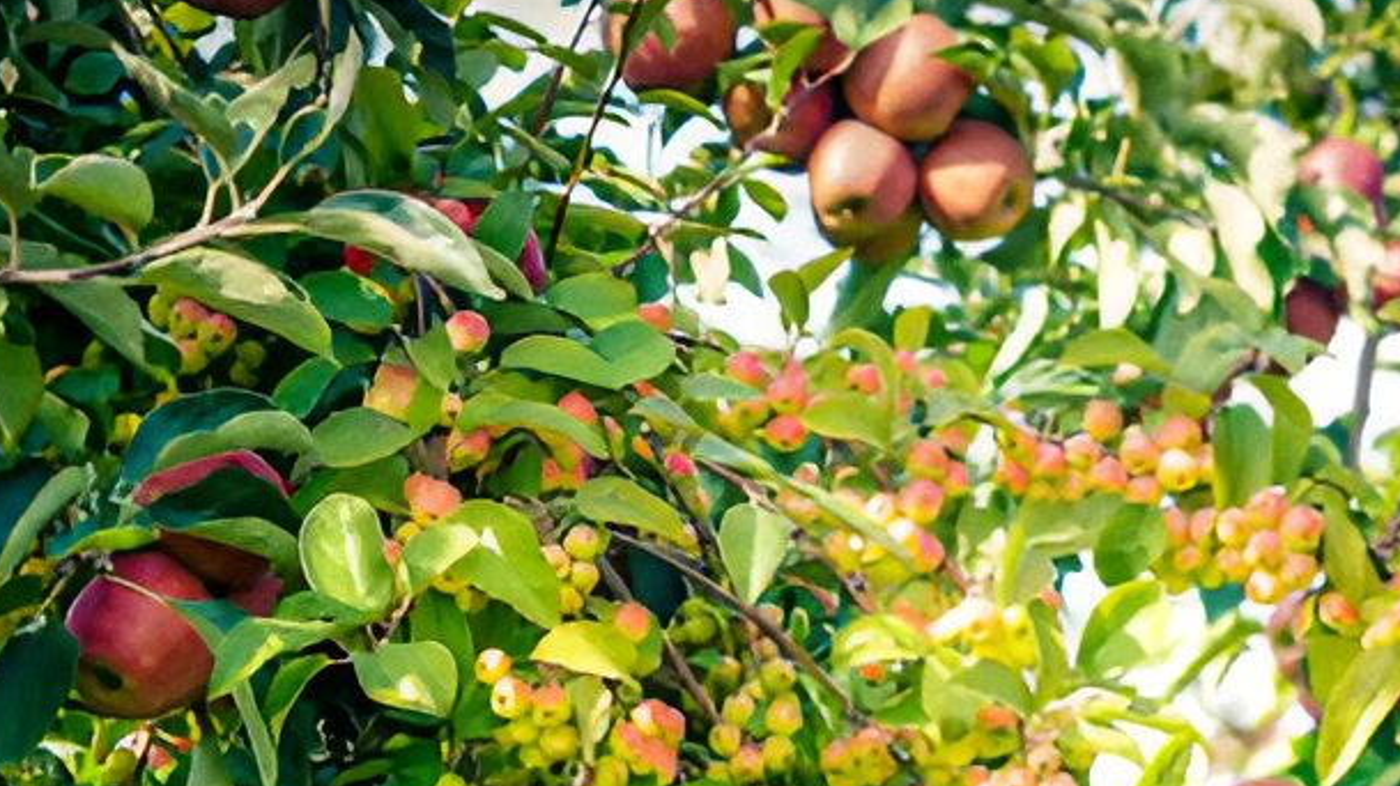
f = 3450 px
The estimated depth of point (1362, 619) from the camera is 162.1 centimeters.
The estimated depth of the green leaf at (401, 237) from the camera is 129.3 centimeters.
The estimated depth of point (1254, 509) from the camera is 159.8 centimeters.
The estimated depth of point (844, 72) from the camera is 178.0 centimeters.
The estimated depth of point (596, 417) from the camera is 146.9 centimeters.
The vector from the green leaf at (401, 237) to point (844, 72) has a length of 53.5 centimeters.
